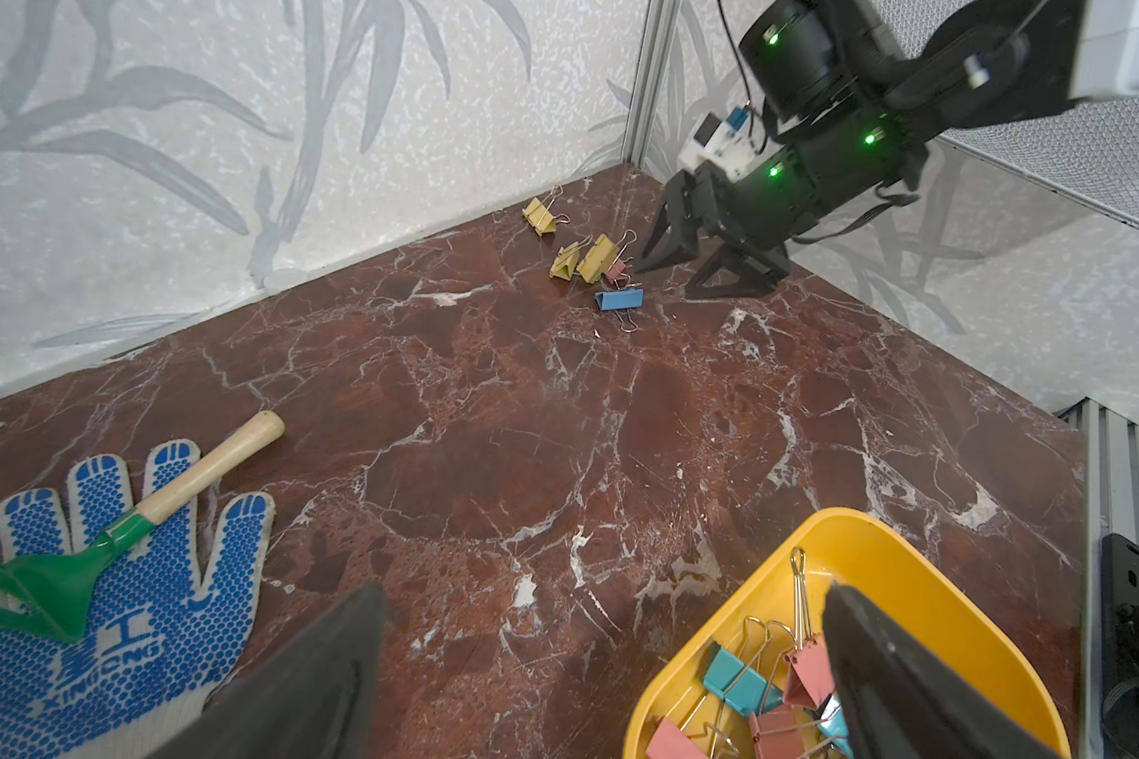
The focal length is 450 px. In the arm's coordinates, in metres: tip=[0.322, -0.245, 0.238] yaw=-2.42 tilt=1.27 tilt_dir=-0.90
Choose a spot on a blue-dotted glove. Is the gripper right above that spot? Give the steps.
Blue-dotted glove: pixel (103, 696)
Spot straight below the gripper: (536, 757)
Error right in the image ≈ -0.227 m
Error up in the image ≈ 0.017 m
Image right, in the arm's axes = (cos(yaw), sin(yaw)) = (cos(-2.42), sin(-2.42)) = (-0.751, -0.661)
Image up, in the arm's axes = (-sin(yaw), cos(yaw)) = (0.661, -0.751)
Move = error right × image right + error up × image up = -0.227 × (-0.751, -0.661) + 0.017 × (0.661, -0.751) = (0.182, 0.137) m
Target = tip + move = (0.322, -0.245) + (0.182, 0.137) = (0.504, -0.108) m
Distance to move = √(0.182² + 0.137²) = 0.228 m
Lined up (within 0.02 m)? 0.228 ≥ 0.02, so no
